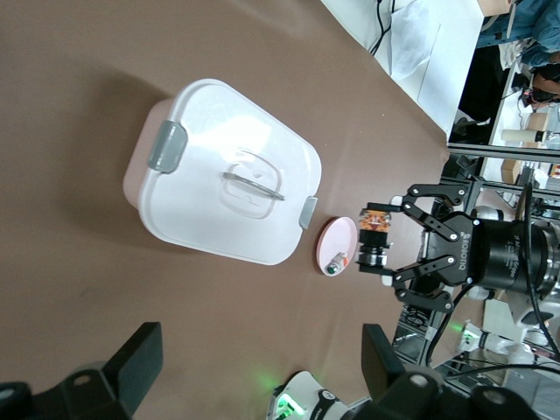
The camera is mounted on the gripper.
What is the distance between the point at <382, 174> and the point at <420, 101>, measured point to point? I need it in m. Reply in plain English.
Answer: The distance from the point at <382, 174> to the point at <420, 101> is 0.335m.
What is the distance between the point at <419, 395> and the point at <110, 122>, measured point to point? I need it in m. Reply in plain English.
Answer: The distance from the point at <419, 395> to the point at <110, 122> is 0.556m.
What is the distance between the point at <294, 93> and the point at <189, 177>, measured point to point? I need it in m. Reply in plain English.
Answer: The distance from the point at <294, 93> to the point at <189, 177> is 0.417m.
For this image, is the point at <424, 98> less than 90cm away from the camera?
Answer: no
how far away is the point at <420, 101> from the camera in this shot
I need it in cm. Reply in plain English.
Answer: Measured from the camera, the point at <420, 101> is 123.3cm away.
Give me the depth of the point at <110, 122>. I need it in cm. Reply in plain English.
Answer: The estimated depth of the point at <110, 122> from the camera is 52.1cm.
